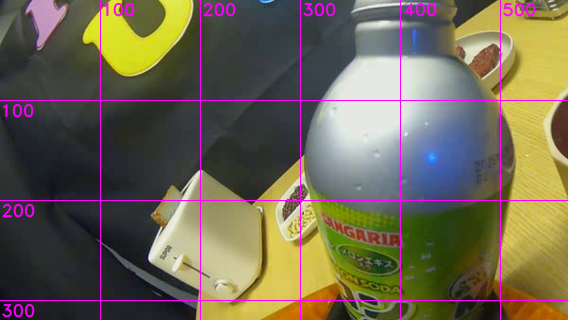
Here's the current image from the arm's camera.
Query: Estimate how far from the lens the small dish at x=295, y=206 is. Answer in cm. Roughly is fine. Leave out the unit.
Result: 46
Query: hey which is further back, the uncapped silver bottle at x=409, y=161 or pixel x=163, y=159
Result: pixel x=163, y=159
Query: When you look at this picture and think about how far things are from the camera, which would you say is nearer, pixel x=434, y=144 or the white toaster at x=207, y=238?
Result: pixel x=434, y=144
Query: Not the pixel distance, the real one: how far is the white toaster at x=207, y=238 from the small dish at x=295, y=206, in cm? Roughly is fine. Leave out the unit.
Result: 14
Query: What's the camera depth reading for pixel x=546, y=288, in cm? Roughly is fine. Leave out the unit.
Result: 12
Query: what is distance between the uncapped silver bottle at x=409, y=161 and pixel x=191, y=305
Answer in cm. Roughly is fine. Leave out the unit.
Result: 95
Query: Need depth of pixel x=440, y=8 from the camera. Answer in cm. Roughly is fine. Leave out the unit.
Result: 6
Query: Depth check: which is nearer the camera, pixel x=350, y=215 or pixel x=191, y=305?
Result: pixel x=350, y=215
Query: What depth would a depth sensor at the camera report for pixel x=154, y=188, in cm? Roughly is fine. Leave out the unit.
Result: 76
